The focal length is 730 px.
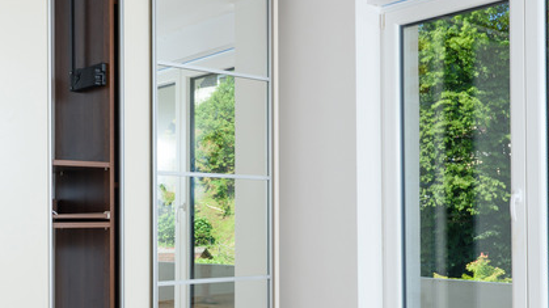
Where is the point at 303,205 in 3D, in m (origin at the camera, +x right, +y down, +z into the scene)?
(0.17, 0.31, 4.45)

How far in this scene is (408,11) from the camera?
4.21 m

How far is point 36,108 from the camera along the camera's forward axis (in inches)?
137

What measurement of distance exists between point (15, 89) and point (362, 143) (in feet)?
6.27

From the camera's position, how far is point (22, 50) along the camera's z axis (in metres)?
3.44

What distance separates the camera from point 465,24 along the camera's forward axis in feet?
13.0

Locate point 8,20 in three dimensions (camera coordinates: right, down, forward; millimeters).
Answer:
(-1261, -634, 3399)

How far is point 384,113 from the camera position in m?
4.30

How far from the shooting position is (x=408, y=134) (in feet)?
13.9

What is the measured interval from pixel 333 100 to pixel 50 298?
1945 millimetres

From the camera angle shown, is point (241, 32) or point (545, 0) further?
point (241, 32)

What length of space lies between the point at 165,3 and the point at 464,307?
228 cm

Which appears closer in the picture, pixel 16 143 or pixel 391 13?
pixel 16 143

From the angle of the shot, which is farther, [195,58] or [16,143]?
[195,58]

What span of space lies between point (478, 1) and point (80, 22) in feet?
7.04

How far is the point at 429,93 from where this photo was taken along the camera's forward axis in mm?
4118

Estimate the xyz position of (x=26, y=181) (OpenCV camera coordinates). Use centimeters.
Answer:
(-118, 13, 342)

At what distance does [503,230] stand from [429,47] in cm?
108

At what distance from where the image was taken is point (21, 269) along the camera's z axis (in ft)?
11.0

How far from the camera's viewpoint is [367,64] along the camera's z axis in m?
4.27

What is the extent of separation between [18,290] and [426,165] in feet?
7.40
